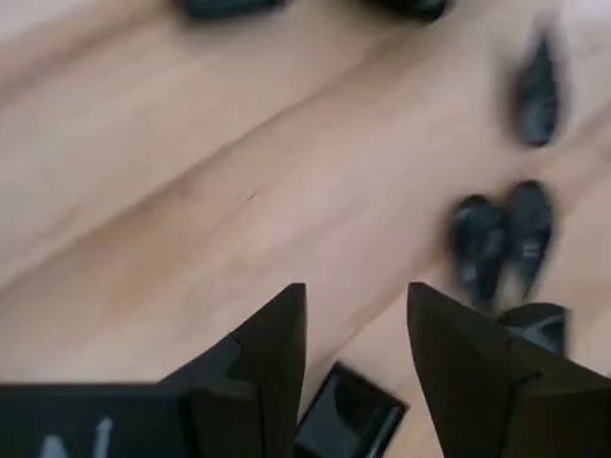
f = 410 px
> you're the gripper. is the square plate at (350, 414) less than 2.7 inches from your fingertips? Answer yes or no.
No
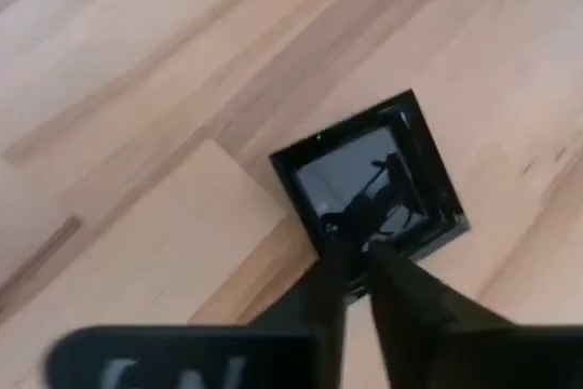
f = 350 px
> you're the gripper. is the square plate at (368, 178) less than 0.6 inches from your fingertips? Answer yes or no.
No
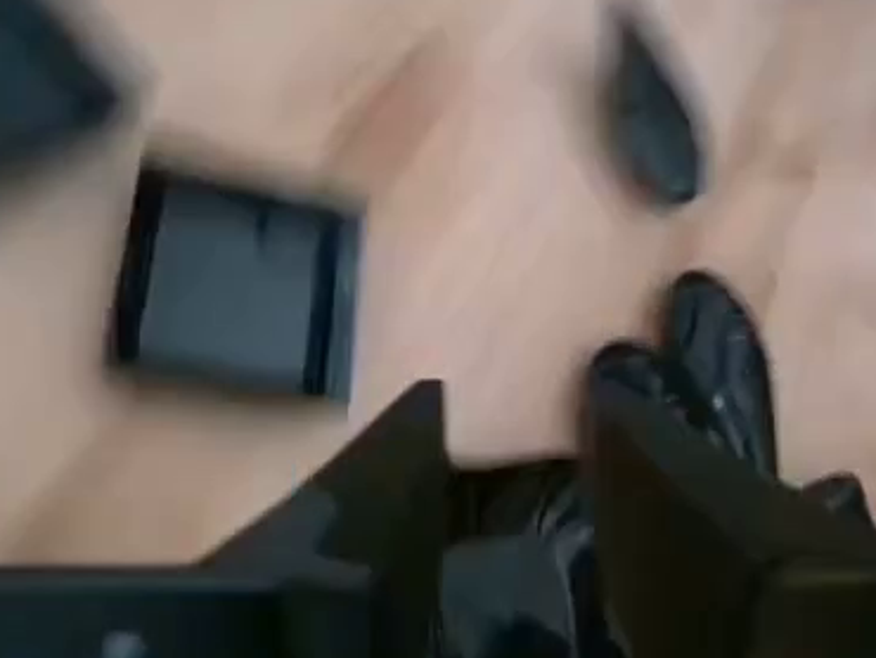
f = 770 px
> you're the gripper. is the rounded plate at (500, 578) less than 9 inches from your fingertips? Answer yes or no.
Yes
